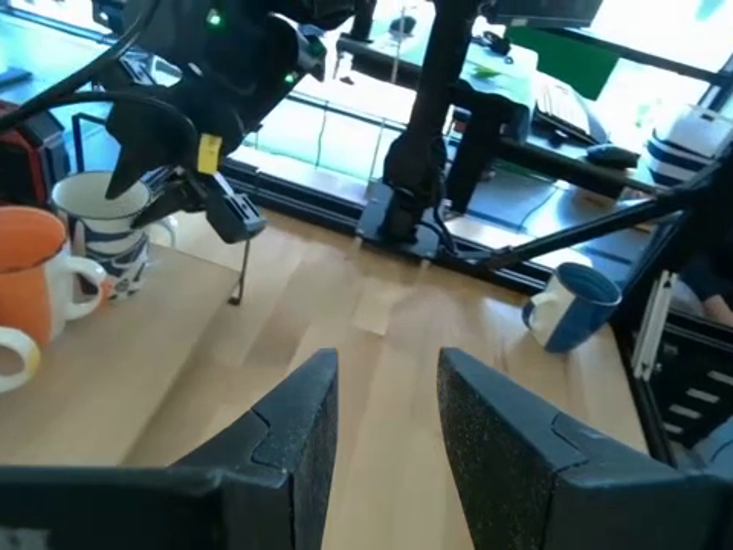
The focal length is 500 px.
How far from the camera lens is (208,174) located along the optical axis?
389 millimetres

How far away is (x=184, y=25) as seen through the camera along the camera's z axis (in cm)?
30.3

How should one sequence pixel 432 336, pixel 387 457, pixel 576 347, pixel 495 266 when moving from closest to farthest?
pixel 387 457
pixel 432 336
pixel 576 347
pixel 495 266

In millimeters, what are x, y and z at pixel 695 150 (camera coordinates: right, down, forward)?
(1907, -723, 2958)

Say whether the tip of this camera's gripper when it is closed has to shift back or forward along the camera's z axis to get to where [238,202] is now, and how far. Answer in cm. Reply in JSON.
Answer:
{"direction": "forward", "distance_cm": 28.5}

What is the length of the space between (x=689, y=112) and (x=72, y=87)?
3467 millimetres

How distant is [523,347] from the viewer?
67.2cm

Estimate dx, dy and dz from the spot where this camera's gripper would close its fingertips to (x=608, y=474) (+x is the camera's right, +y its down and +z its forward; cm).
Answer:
(2.4, 0.3, -5.2)

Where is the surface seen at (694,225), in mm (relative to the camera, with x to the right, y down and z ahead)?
(423, -64, 659)

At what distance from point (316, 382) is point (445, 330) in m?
0.585

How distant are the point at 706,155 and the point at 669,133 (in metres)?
0.232

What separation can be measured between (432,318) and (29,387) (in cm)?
46.2

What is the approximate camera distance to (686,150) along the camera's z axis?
298.4cm

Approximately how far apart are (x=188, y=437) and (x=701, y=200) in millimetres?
661

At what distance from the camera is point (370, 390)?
0.543 m

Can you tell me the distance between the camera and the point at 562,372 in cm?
65.7

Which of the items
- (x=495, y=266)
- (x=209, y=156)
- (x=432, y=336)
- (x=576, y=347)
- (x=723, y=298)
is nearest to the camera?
(x=209, y=156)

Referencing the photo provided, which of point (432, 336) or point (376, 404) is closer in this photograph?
point (376, 404)

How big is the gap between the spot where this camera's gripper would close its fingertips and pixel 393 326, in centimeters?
53.1

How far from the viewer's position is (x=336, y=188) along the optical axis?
2.750ft

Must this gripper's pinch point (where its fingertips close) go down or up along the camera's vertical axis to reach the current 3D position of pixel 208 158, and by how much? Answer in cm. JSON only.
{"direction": "up", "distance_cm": 11.0}

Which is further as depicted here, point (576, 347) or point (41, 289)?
point (576, 347)

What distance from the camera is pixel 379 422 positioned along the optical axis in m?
0.513

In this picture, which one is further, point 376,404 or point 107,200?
point 376,404

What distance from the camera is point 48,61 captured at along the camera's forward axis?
2963 mm

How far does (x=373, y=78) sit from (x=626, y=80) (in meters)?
2.693

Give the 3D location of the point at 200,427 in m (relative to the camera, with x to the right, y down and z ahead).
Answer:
(-0.156, 0.143, 0.454)
